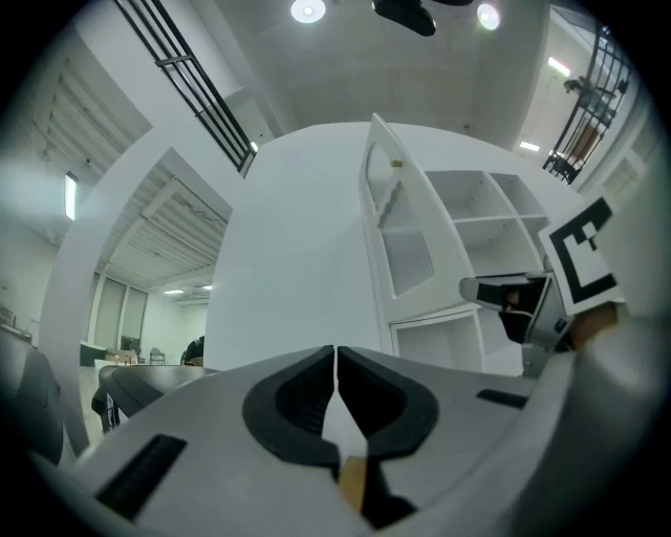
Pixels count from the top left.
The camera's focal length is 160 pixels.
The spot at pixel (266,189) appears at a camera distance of 1310 mm.
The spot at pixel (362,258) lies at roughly 813 mm from the camera.
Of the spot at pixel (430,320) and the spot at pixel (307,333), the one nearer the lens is the spot at pixel (430,320).
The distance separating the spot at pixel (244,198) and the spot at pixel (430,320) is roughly 1722 mm.
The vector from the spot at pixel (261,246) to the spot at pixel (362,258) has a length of 685 mm.
